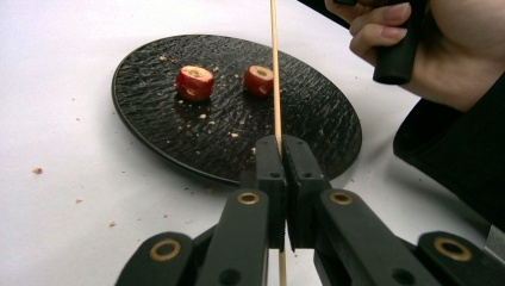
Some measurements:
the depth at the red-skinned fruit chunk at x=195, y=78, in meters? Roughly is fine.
About 0.20 meters
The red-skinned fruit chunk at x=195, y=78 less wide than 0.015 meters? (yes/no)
No
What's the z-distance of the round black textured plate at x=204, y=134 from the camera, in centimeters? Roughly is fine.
About 19 centimeters
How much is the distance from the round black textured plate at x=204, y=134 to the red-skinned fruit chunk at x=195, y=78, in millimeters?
About 47 millimeters
